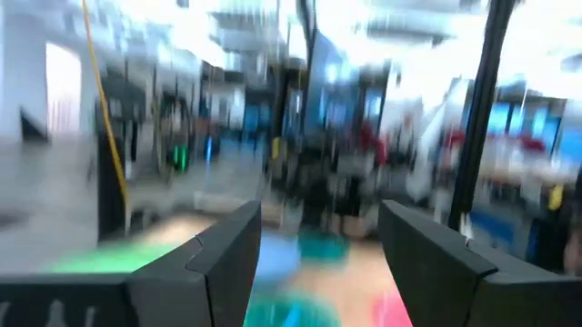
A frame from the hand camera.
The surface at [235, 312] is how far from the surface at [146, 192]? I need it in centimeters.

Best guess: 426.5cm.

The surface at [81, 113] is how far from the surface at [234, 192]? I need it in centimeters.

Best guess: 301.0cm.

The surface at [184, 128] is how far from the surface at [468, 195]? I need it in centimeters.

Best guess: 483.3cm.

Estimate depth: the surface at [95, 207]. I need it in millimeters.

3084mm from the camera.

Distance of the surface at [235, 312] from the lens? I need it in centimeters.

Approximately 7.7cm.

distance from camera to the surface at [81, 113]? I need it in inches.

191.5in, roughly.

